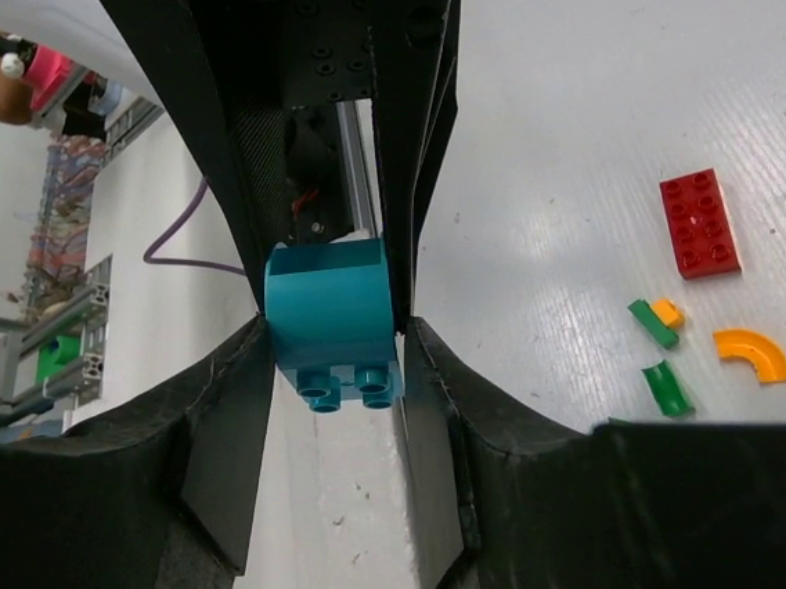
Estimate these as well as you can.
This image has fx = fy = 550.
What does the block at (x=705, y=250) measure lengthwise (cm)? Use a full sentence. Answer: Physically, the block at (x=705, y=250) is about 6.5 cm in length.
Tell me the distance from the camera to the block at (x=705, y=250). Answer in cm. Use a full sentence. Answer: The picture puts the block at (x=705, y=250) at a depth of 32.8 cm.
